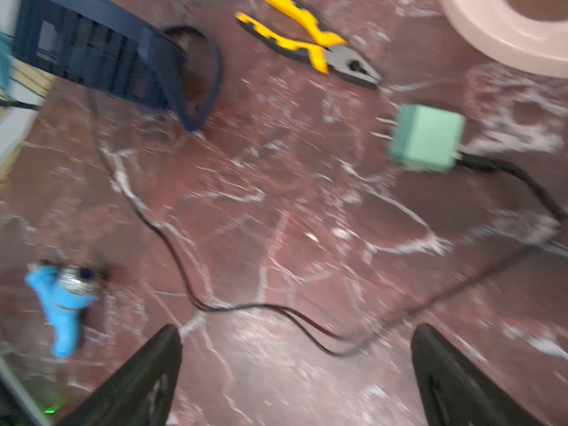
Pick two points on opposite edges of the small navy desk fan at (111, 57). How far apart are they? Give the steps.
True span ≈ 6.3 cm
Edge pixels: (99, 89), (130, 13)
Apparent span = √((130 − 99)² + (89 − 13)²) = 82 px
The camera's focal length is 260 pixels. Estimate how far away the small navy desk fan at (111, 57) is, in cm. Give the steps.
Distance from the camera = focal length × true span ÷ apparent span = 260 × 6.3 ÷ 82 = 20.0 cm
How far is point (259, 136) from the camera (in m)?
0.277
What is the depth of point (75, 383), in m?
0.292
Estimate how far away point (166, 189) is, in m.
0.302
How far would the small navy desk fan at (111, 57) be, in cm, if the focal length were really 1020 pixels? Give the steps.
Distance from the camera = focal length × true span ÷ apparent span = 1020 × 6.3 ÷ 82 = 78.4 cm
